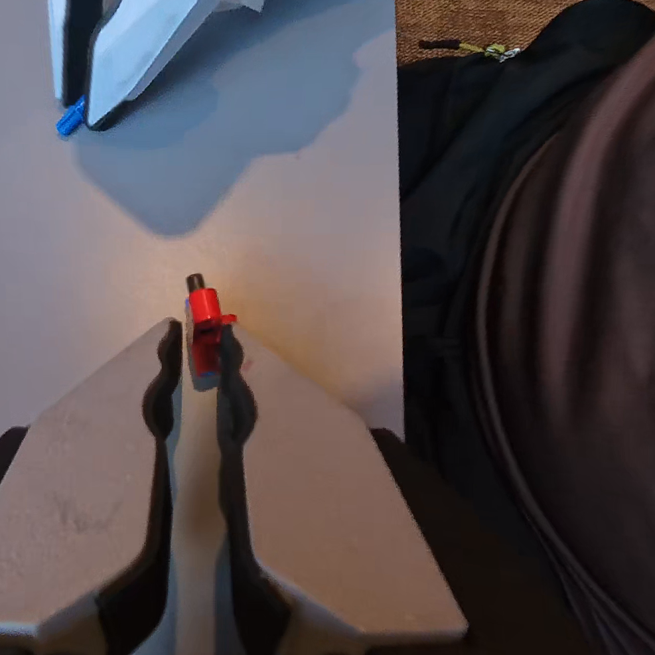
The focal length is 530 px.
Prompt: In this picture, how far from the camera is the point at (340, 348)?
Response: Depth: 16.9 cm.

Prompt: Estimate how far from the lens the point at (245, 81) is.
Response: Approximately 18.9 cm.

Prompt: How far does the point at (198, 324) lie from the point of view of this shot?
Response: Looks like 13.9 cm.

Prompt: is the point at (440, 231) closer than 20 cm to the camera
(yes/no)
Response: No.

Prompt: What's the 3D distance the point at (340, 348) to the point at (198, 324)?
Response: ~4.8 cm

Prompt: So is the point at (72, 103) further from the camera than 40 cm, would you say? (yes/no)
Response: No.

